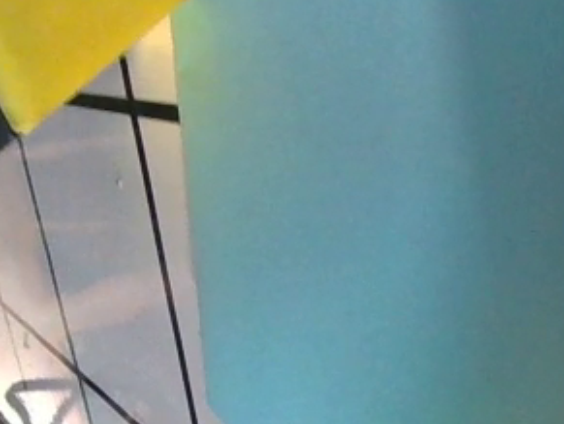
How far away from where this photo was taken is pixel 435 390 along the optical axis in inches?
4.17

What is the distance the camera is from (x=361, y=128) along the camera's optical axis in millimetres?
107

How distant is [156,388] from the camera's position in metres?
0.216

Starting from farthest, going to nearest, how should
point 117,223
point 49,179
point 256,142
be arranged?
point 49,179, point 117,223, point 256,142

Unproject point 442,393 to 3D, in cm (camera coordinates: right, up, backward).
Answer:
(2.2, -2.6, -10.4)

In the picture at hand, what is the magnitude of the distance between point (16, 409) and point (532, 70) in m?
0.399

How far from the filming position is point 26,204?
278 millimetres

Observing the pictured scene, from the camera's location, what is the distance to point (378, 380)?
0.386ft

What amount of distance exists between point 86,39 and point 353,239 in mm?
51

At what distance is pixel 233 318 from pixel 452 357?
6.6 cm

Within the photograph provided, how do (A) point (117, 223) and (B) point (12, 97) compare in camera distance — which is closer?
(B) point (12, 97)

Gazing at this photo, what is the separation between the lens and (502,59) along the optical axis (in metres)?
0.082

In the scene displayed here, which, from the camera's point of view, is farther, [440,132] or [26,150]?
[26,150]

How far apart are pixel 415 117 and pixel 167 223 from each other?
91mm

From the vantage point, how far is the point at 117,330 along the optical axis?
0.231m

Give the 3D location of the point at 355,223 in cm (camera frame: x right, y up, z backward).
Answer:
(1.1, -0.2, -11.4)

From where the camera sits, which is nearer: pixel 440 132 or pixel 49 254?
pixel 440 132

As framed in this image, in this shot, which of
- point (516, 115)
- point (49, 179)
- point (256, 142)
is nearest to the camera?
point (516, 115)

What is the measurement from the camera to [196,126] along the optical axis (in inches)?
5.88

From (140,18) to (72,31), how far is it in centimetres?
1.2

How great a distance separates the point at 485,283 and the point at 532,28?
0.032 m

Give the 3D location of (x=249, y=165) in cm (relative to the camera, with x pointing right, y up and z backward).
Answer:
(-0.5, 0.8, -13.7)

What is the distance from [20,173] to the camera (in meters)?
0.274
